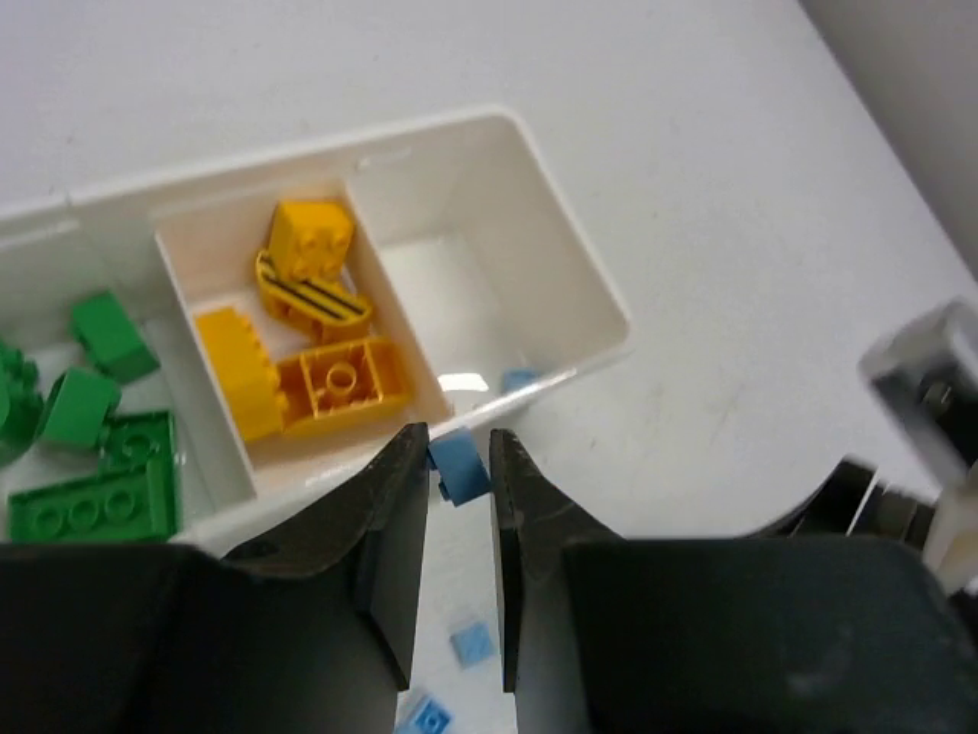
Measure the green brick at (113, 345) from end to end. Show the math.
Real size ≈ 4.1 cm
Opposite edges: (84, 301), (135, 379)
Size in pixels = sqrt((135 - 84)^2 + (379 - 301)^2) = 93 px
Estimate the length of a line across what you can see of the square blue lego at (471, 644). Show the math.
Real size ≈ 1.9 cm
Opposite edges: (455, 653), (489, 636)
Size in pixels = sqrt((489 - 455)^2 + (653 - 636)^2) = 38 px
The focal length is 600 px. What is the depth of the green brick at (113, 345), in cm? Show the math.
Distance from the camera = focal length * real size / size in pixels = 600 * 4.1 / 93 = 26.5 cm
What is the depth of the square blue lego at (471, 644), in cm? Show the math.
Distance from the camera = focal length * real size / size in pixels = 600 * 1.9 / 38 = 30.0 cm
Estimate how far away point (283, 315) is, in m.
0.311
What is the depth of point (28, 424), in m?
0.259
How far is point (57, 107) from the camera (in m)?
0.328
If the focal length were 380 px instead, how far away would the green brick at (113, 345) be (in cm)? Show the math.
Distance from the camera = focal length * real size / size in pixels = 380 * 4.1 / 93 = 16.8 cm
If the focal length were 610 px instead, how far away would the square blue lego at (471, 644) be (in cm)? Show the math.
Distance from the camera = focal length * real size / size in pixels = 610 * 1.9 / 38 = 30.5 cm
